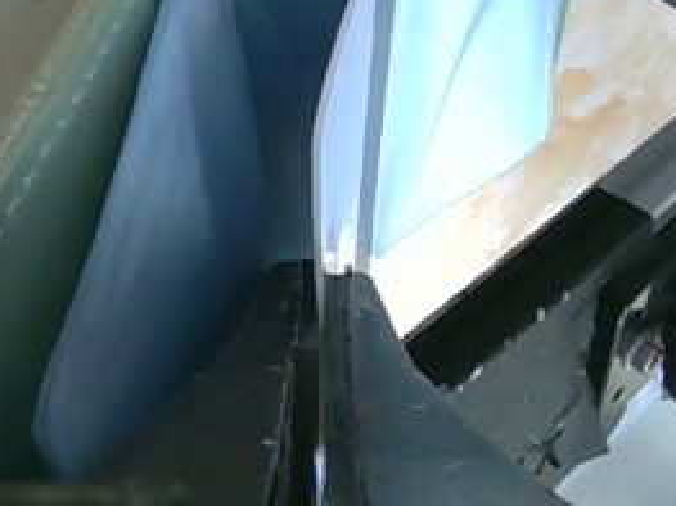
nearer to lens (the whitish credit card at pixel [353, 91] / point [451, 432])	Point [451, 432]
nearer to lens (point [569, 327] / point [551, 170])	Point [551, 170]
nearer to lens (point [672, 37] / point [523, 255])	Point [672, 37]
